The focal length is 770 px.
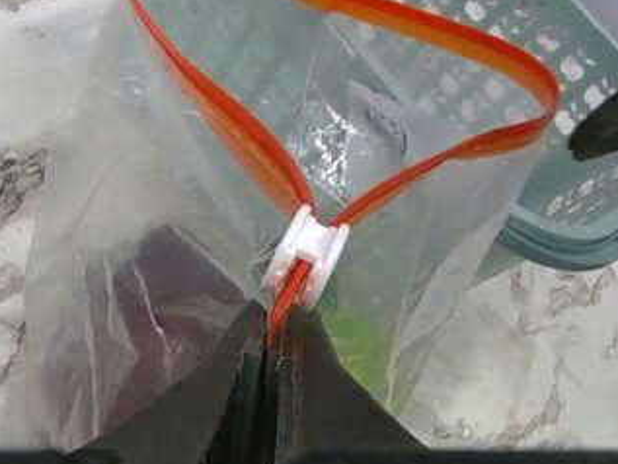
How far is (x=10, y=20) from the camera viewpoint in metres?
0.438

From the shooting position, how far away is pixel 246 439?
3.19 inches

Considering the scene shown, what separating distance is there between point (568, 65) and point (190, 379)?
0.397 meters

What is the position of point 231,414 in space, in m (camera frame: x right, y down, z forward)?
(-0.009, 0.021, 0.090)

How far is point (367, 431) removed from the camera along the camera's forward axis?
8.3cm

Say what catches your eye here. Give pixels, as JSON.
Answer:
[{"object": "zip-top bag", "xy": [104, 252]}, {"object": "white slider", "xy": [309, 256]}]

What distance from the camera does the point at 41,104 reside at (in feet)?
1.380

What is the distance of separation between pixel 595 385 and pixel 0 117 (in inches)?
16.71

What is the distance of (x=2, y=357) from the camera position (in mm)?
345

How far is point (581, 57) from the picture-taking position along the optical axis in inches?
17.15

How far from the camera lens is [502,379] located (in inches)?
19.48

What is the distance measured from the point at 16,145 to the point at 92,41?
0.306ft

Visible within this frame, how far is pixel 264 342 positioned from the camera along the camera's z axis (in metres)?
0.119

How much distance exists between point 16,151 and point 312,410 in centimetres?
35.1

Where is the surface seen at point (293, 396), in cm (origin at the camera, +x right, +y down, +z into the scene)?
(-0.2, 2.0, 9.4)
